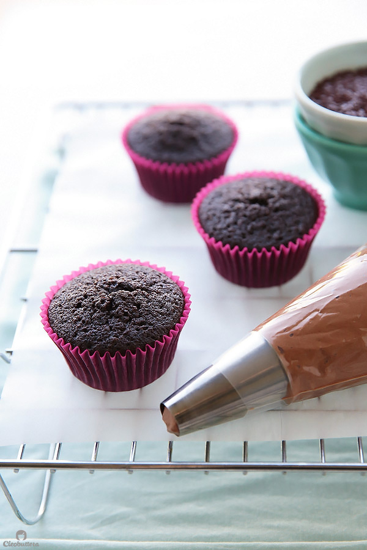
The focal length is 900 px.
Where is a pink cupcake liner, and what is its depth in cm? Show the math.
Position in the image: (118, 363)
Edges: (50, 337), (175, 351)
Apparent span = √((175 - 50)² + (351 - 337)²) = 126 px
Real span ≈ 5.8 cm
Depth = focal length × real span / apparent span = 900 × 5.8 / 126 = 41.4 cm
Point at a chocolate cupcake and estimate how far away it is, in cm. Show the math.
Position in the image: (117, 322)
Edges: (46, 329), (188, 315)
Apparent span = √((188 - 46)² + (329 - 315)²) = 143 px
Real span ≈ 6.6 cm
Depth = focal length × real span / apparent span = 900 × 6.6 / 143 = 41.5 cm
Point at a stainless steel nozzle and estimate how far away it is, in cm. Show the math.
Position in the image: (227, 387)
Edges: (166, 423), (279, 359)
Apparent span = √((279 - 166)² + (423 - 359)²) = 130 px
Real span ≈ 5.7 cm
Depth = focal length × real span / apparent span = 900 × 5.7 / 130 = 39.5 cm
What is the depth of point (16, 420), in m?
0.42
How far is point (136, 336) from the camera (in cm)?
41.1
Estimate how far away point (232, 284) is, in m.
0.48
